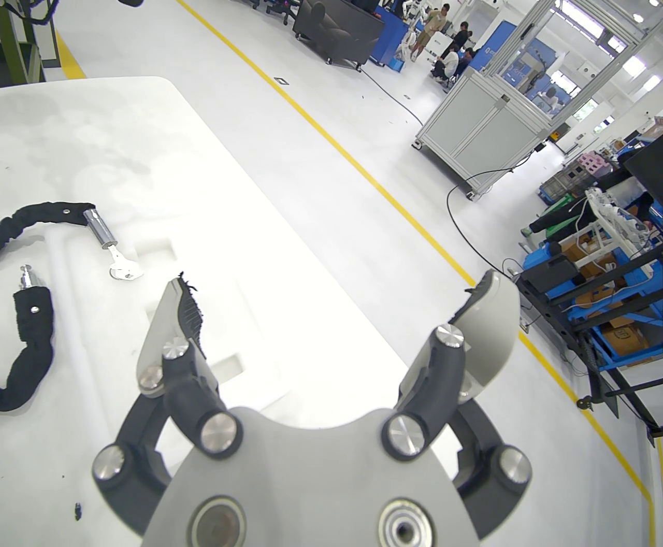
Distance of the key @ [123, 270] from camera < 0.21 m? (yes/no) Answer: no
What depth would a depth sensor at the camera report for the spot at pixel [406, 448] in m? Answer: 0.05 m
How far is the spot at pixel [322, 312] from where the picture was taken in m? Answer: 0.41 m
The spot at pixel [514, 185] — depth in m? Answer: 3.76 m
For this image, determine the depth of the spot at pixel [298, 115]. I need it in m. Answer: 2.06 m
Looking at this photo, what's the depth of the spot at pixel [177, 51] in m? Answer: 1.91 m
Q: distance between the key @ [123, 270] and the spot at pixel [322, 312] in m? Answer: 0.28 m
